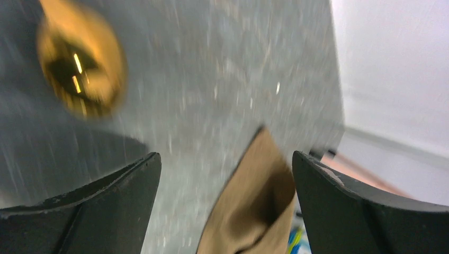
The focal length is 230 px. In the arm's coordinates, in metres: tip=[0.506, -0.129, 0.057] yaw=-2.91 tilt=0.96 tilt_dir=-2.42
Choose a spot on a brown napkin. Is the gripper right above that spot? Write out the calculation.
Brown napkin: at (247, 228)
Where the gripper would land: (182, 136)
Gap right in the image ~ 0.066 m
Gap up in the image ~ -0.154 m
Image right, in the arm's axes = (cos(yaw), sin(yaw)) = (cos(-2.91), sin(-2.91)) = (-0.973, -0.230)
Image up, in the arm's axes = (-sin(yaw), cos(yaw)) = (0.230, -0.973)
Move = gap right * image right + gap up * image up = 0.066 * (-0.973, -0.230) + (-0.154) * (0.230, -0.973) = (-0.100, 0.135) m
Target = tip + move = (0.506, -0.129) + (-0.100, 0.135) = (0.406, 0.006) m
Length of the move = sqrt((-0.100)**2 + 0.135**2) = 0.168 m
Lined up (within 0.02 m)? 0.168 >= 0.02, so no
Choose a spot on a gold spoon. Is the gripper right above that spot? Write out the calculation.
Gold spoon: at (80, 51)
Where the gripper would land: (182, 136)
Gap right in the image ~ -0.056 m
Gap up in the image ~ 0.070 m
Image right, in the arm's axes = (cos(yaw), sin(yaw)) = (cos(-2.91), sin(-2.91)) = (-0.973, -0.230)
Image up, in the arm's axes = (-sin(yaw), cos(yaw)) = (0.230, -0.973)
Move = gap right * image right + gap up * image up = -0.056 * (-0.973, -0.230) + 0.070 * (0.230, -0.973) = (0.071, -0.055) m
Target = tip + move = (0.506, -0.129) + (0.071, -0.055) = (0.577, -0.184) m
Length of the move = sqrt(0.071**2 + (-0.055)**2) = 0.090 m
Lined up (within 0.02 m)? 0.090 >= 0.02, so no
